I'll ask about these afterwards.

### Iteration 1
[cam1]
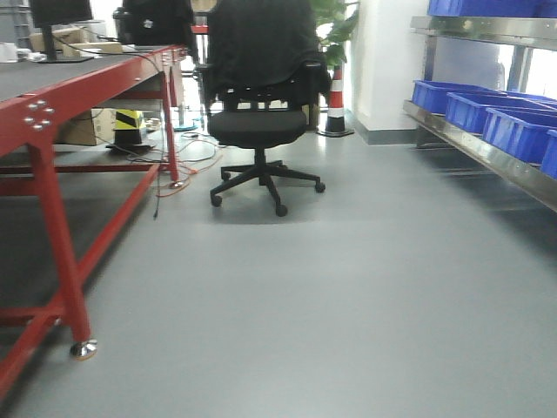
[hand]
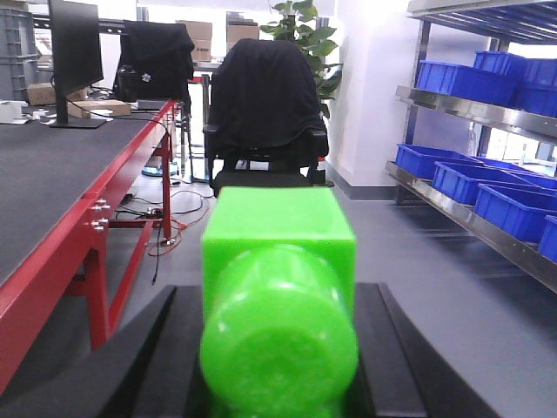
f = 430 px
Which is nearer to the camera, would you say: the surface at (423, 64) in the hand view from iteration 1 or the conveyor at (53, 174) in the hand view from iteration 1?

The conveyor at (53, 174) in the hand view from iteration 1 is the nearer one.


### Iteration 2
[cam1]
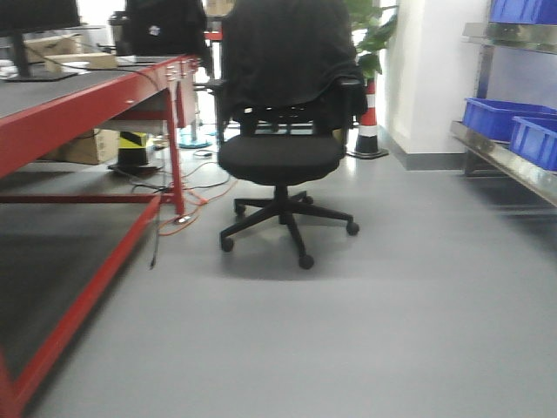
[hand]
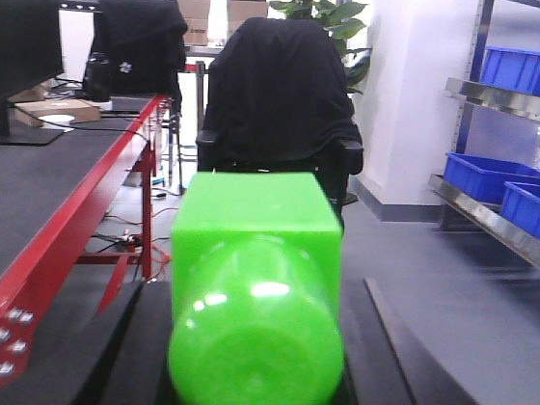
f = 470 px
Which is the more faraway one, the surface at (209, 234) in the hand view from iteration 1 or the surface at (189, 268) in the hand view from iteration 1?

Probably the surface at (189, 268) in the hand view from iteration 1.

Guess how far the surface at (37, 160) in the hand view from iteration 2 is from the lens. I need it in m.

Looks like 1.16m.

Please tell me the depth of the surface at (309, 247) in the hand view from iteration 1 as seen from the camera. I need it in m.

It's about 0.09m away.

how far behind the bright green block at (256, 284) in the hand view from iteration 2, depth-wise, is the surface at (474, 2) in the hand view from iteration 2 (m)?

I'd say 2.42m.

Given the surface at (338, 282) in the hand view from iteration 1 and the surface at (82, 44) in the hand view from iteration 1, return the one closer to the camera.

It looks like the surface at (338, 282) in the hand view from iteration 1 is nearer.

